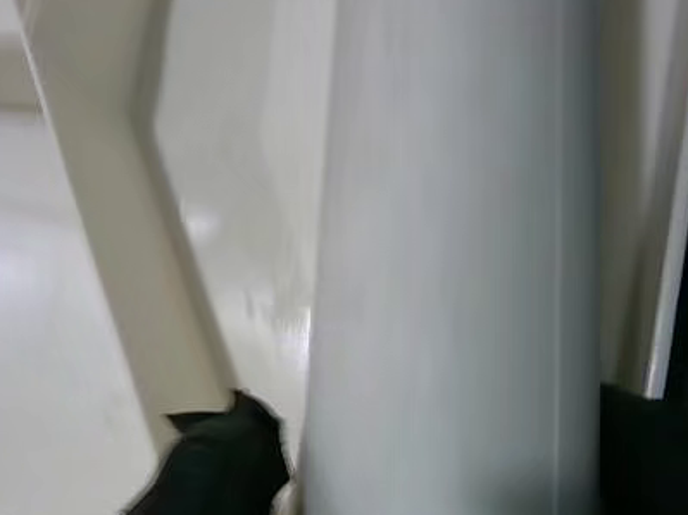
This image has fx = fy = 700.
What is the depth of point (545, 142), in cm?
8.5
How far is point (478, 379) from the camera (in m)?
0.08
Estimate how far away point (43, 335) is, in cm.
16.2
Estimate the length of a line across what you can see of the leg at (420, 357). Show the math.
True span ~ 3.5 cm
Opposite edges: (309, 364), (596, 348)
Span in pixels = sqrt((596 - 309)**2 + (364 - 348)**2) = 287 px
